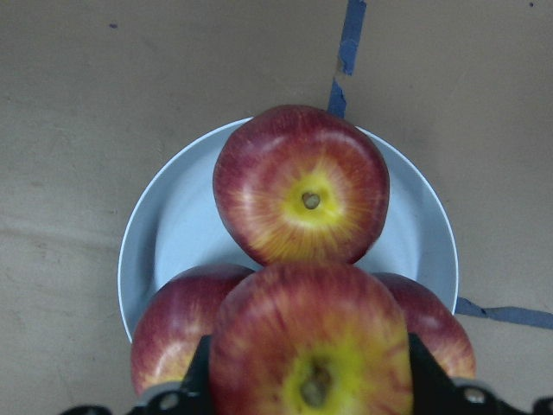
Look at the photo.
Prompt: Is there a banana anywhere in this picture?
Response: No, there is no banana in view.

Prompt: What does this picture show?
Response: Seen from above, a robot gripper holds a red and yellow apple over a pale blue round dish with more apples, on a brownish surface with strips of blue tape.

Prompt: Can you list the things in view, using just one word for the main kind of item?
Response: Apples

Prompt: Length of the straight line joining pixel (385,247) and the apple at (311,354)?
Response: Around 0.134 m

